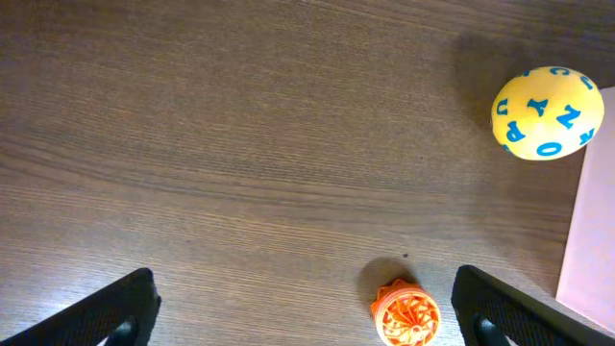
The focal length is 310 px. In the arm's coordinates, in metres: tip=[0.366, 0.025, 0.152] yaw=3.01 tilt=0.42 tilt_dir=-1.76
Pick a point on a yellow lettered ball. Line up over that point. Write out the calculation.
Yellow lettered ball: at (548, 111)
Spot straight below the gripper: (301, 206)
Gap right in the image ≈ 0.159 m
Gap up in the image ≈ 0.072 m
Image right, in the arm's axes = (cos(yaw), sin(yaw)) = (cos(3.01), sin(3.01)) = (-0.991, 0.131)
Image up, in the arm's axes = (-sin(yaw), cos(yaw)) = (-0.131, -0.991)
Move = gap right × image right + gap up × image up = 0.159 × (-0.991, 0.131) + 0.072 × (-0.131, -0.991) = (-0.167, -0.051) m
Target = tip + move = (0.366, 0.025) + (-0.167, -0.051) = (0.199, -0.026) m
Distance to move = √((-0.167)² + (-0.051)²) = 0.175 m
Lined up to begin with (within 0.02 m)? 0.175 ≥ 0.02, so no
